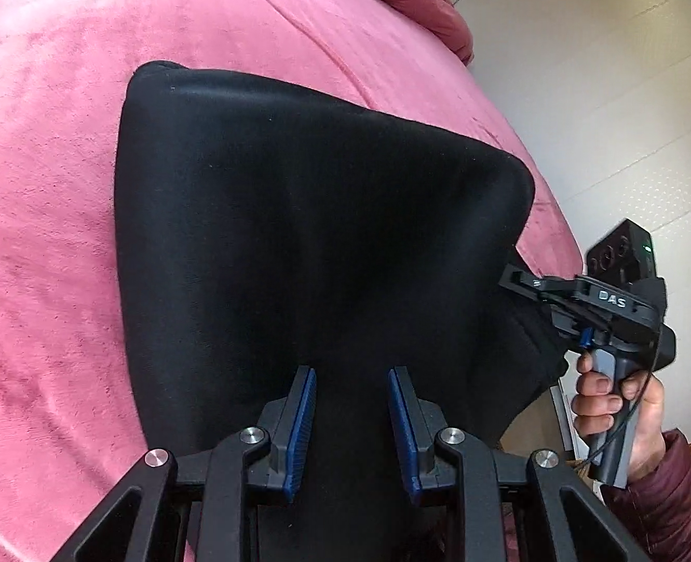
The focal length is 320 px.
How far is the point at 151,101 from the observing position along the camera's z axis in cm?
12.0

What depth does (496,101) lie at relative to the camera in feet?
5.306

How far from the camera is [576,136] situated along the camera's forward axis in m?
1.311

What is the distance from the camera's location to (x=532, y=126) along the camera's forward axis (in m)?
1.491

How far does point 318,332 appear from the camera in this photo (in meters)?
0.162

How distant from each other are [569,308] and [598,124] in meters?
1.815

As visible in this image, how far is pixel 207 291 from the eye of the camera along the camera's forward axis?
0.129 m

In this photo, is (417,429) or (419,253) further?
(419,253)

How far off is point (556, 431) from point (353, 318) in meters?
2.014

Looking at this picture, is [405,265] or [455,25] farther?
[455,25]

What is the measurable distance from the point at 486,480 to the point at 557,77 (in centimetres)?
216.9

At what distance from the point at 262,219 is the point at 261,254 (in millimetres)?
16

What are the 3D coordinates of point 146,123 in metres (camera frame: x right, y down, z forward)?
(-0.096, -0.077, 0.120)

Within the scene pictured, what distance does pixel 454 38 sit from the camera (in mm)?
1114

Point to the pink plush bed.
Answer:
(36,185)

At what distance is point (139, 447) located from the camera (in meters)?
0.123

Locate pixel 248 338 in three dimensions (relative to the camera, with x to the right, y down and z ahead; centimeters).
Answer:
(-4.4, 2.6, 13.9)

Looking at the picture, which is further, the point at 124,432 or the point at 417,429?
the point at 124,432
